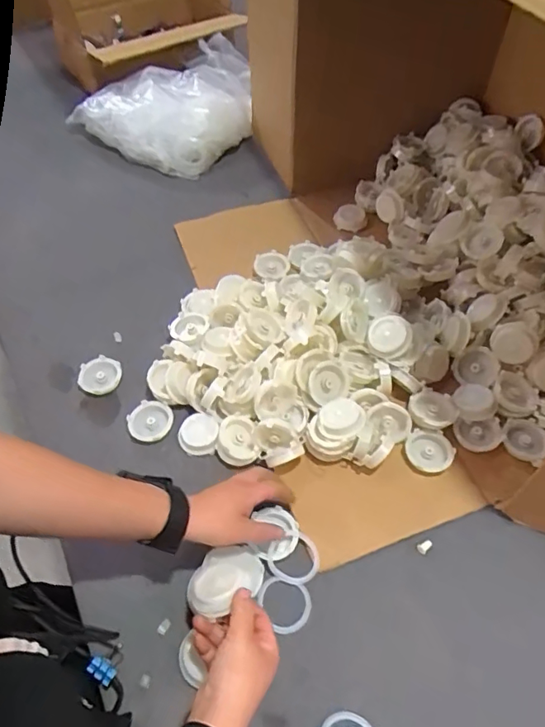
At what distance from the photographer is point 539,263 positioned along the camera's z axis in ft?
2.454

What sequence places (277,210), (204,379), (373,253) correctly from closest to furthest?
1. (204,379)
2. (373,253)
3. (277,210)

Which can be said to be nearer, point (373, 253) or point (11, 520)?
point (11, 520)

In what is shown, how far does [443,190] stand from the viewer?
88.5 cm

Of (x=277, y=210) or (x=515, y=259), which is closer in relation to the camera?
(x=515, y=259)

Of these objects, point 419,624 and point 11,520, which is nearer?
point 11,520

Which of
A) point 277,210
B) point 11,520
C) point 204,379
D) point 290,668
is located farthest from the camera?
point 277,210

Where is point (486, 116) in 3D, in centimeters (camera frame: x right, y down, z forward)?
(37.4, -43.0, 90.3)

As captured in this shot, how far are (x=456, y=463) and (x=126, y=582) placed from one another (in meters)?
0.419

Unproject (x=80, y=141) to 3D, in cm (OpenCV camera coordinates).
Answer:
(-42.7, -49.3, 114.9)

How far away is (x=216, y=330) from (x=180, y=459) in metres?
0.189

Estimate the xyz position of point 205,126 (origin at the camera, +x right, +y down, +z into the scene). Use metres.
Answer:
(-0.131, -0.460, 1.006)

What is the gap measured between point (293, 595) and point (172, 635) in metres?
0.134

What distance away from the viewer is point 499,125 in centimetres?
90.2

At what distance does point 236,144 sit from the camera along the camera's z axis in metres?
1.064

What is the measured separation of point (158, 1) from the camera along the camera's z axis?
143.4cm

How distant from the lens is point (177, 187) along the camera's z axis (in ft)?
3.480

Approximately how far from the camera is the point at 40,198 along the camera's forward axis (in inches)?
43.16

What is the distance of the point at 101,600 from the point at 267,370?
1.066 feet

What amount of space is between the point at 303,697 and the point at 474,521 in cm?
27.0

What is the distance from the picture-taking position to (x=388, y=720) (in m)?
0.511

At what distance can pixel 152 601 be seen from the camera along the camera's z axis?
564mm

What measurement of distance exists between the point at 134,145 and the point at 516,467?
90.2 centimetres
